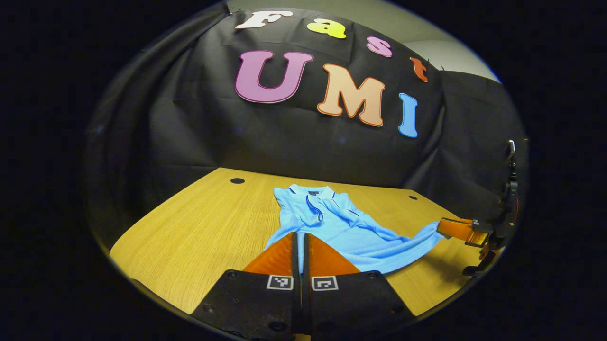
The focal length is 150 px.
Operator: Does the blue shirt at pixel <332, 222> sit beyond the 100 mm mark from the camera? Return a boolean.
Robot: true
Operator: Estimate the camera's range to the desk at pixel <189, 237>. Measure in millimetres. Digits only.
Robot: 202
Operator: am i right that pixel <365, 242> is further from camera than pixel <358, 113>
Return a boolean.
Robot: false
